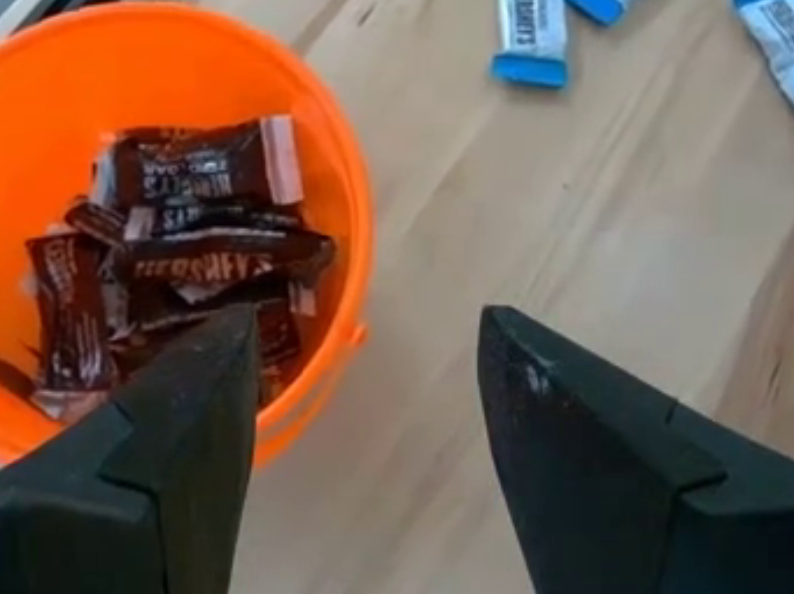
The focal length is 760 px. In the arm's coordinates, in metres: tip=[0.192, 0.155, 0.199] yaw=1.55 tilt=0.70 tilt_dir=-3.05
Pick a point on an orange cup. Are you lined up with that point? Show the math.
Orange cup: at (124, 66)
Where the gripper would land if lowered vertically: (382, 437)
Gap right in the image ≈ -0.084 m
Gap up in the image ≈ 0.116 m
Image right, in the arm's axes = (cos(yaw), sin(yaw)) = (cos(1.55), sin(1.55)) = (0.021, 1.000)
Image up, in the arm's axes = (-sin(yaw), cos(yaw)) = (-1.000, 0.021)
Move = gap right × image right + gap up × image up = -0.084 × (0.021, 1.000) + 0.116 × (-1.000, 0.021) = (-0.118, -0.082) m
Goal = tip + move = (0.192, 0.155) + (-0.118, -0.082) = (0.074, 0.073) m
Distance to move = √((-0.118)² + (-0.082)²) = 0.144 m
Lined up (within 0.02 m)? 0.144 ≥ 0.02, so no
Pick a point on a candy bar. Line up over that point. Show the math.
Candy bar: at (527, 64)
Where the gripper would land if lowered vertically: (382, 437)
Gap right in the image ≈ 0.072 m
Gap up in the image ≈ 0.163 m
Image right, in the arm's axes = (cos(yaw), sin(yaw)) = (cos(1.55), sin(1.55)) = (0.021, 1.000)
Image up, in the arm's axes = (-sin(yaw), cos(yaw)) = (-1.000, 0.021)
Move = gap right × image right + gap up × image up = 0.072 × (0.021, 1.000) + 0.163 × (-1.000, 0.021) = (-0.161, 0.075) m
Goal = tip + move = (0.192, 0.155) + (-0.161, 0.075) = (0.031, 0.230) m
Distance to move = √((-0.161)² + 0.075²) = 0.178 m
Lined up already (within 0.02 m)? 0.178 ≥ 0.02, so no
